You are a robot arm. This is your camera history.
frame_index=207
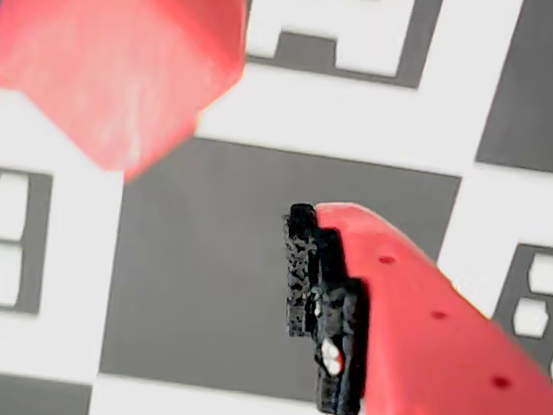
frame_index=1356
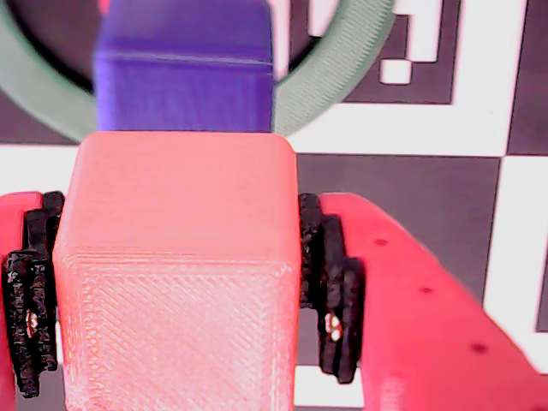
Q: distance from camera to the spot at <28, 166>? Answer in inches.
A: The depth is 4.9 inches.
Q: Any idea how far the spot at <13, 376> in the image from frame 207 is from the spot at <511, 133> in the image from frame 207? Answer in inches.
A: Around 6.0 inches, point to point.
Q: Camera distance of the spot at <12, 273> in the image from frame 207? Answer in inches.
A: Maybe 6.7 inches.
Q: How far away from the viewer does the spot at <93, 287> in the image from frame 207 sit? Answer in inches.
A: 6.7 inches.
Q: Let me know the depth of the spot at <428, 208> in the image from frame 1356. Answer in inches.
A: Approximately 5.1 inches.
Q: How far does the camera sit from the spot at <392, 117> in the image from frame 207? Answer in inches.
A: About 6.0 inches from the camera.
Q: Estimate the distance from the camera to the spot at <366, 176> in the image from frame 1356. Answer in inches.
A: About 4.9 inches.
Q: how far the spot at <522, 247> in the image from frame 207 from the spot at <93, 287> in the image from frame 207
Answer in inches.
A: Around 4.4 inches, point to point.
